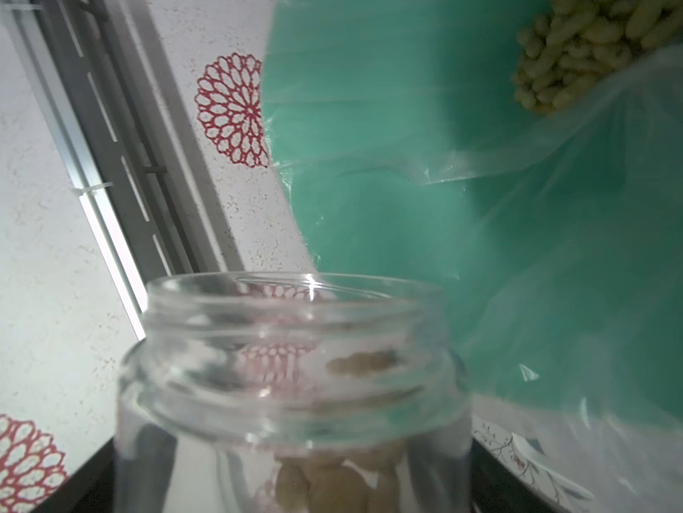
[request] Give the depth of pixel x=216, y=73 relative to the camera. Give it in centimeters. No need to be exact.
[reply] 42
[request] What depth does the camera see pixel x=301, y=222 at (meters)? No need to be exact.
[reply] 0.22
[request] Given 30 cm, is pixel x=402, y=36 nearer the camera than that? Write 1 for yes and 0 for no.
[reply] 1
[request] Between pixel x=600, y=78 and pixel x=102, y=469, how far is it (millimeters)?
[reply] 353
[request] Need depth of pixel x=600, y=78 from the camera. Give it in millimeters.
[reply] 245
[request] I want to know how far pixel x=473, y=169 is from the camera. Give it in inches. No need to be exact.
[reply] 10
